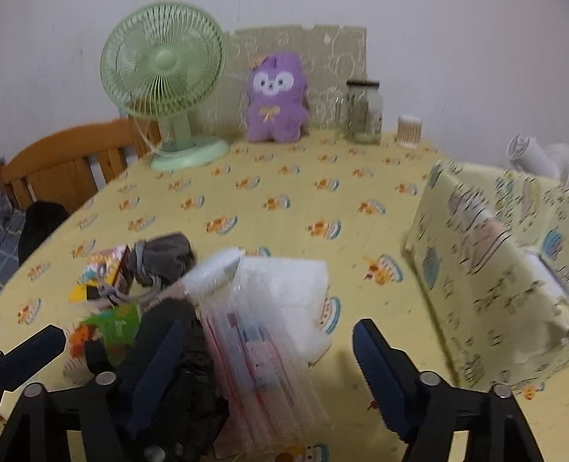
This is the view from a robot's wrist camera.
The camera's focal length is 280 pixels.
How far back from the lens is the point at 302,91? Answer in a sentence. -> From the lens, the point at 302,91 is about 22 in away.
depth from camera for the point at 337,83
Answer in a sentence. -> The depth of the point at 337,83 is 24 in.
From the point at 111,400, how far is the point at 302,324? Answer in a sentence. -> The distance from the point at 111,400 to the point at 302,324 is 5 in.
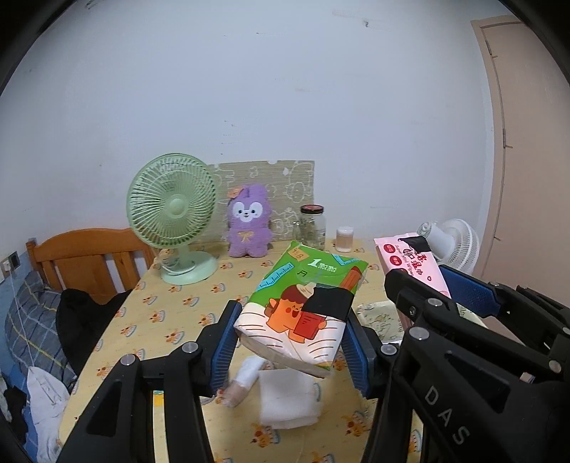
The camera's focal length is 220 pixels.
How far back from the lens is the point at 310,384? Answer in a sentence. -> From the lens, the point at 310,384 is about 10 in away.
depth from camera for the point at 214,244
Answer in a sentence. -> The depth of the point at 214,244 is 29 in.
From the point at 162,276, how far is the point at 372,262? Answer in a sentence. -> The distance from the point at 162,276 to the point at 372,262 is 24 in.
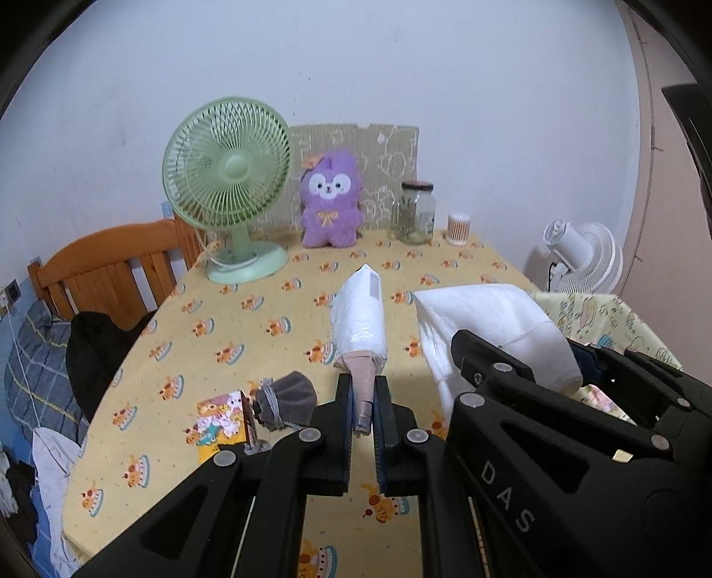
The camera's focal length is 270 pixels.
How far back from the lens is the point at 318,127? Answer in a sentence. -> From the lens, the point at 318,127 is about 21 in away.
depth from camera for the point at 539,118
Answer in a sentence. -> The depth of the point at 539,118 is 21 in.
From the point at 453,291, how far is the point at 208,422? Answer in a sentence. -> The distance from the point at 453,291 to the point at 208,422 is 9 in.
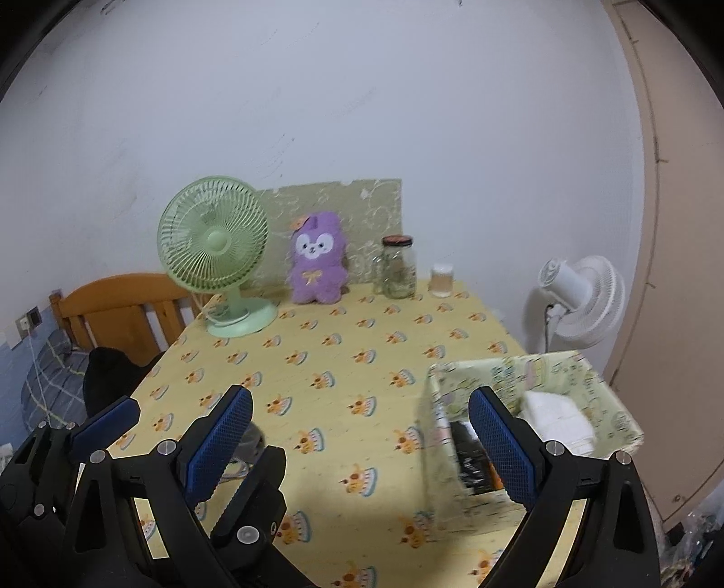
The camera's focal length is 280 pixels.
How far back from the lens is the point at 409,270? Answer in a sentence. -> From the lens, the point at 409,270 is about 25 in away.
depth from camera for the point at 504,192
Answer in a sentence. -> The depth of the point at 504,192 is 26 in.
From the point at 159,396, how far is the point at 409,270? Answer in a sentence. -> The distance from the point at 159,396 to the point at 409,270 is 23 in.
